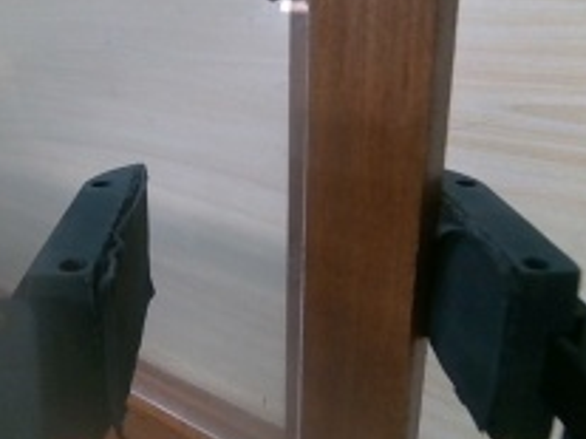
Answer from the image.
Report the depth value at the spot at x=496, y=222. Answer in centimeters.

Its depth is about 8.1 cm.

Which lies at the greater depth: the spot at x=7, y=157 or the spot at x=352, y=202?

The spot at x=7, y=157 is further.

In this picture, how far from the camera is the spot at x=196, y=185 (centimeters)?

That's 9.5 cm.

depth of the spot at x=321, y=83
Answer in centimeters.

Close to 7.3 cm.

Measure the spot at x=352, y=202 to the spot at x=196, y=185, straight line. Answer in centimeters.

Around 2.9 cm, point to point.

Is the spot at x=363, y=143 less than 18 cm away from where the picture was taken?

yes

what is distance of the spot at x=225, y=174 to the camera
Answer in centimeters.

It's roughly 9.2 cm from the lens.

